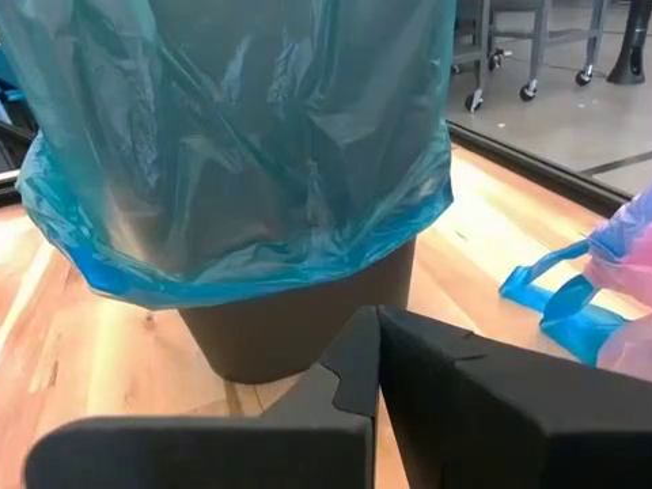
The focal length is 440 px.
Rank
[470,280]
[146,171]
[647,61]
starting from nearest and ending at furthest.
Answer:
[146,171]
[470,280]
[647,61]

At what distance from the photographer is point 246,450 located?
0.036 meters

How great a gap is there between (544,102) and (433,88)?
11.186ft

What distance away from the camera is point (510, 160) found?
51.7cm

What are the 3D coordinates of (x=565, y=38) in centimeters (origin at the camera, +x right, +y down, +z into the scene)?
(176.0, -151.0, 316.2)

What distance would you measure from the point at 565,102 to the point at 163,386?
3.463m

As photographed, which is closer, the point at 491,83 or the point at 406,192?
the point at 406,192

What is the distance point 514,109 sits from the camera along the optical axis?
3.084 metres

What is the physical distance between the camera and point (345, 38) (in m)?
0.185

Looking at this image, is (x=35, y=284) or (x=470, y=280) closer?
(x=470, y=280)

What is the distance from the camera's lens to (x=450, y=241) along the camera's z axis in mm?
404

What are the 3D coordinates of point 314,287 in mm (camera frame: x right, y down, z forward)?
(-6, 24, 247)

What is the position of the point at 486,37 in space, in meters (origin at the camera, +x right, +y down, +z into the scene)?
(1.148, -1.475, 3.088)

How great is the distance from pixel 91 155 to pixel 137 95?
0.032m

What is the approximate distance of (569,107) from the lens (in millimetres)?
2958

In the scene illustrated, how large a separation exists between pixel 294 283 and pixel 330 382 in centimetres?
13.4

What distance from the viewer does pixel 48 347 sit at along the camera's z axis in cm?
35.7

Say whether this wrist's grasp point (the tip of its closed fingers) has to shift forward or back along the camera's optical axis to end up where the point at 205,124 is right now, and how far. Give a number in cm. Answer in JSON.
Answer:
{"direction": "forward", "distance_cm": 6.9}

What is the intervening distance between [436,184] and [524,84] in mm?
3794

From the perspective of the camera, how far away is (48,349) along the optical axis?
356mm

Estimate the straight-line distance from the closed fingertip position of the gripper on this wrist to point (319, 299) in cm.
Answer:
14.7

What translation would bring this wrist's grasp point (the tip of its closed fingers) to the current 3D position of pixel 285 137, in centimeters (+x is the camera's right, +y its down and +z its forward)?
(-3.0, -6.6, 8.5)

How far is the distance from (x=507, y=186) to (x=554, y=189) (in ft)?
0.158

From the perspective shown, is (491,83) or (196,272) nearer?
(196,272)

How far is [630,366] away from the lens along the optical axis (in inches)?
8.04

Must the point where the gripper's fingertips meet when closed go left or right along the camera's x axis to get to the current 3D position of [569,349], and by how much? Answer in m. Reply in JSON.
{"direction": "right", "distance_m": 0.145}

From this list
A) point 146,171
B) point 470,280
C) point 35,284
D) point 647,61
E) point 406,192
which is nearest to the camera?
point 146,171
